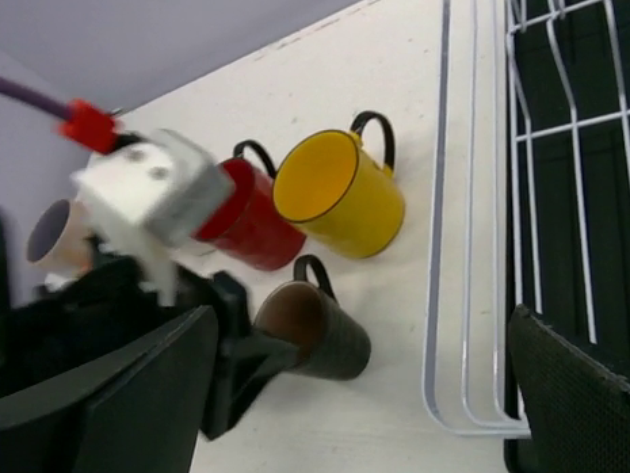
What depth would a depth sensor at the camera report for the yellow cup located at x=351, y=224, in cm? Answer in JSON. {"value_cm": 43.0}
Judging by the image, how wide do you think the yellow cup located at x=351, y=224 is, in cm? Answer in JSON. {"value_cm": 10.1}
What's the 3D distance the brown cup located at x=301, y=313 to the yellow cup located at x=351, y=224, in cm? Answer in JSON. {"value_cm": 8.1}
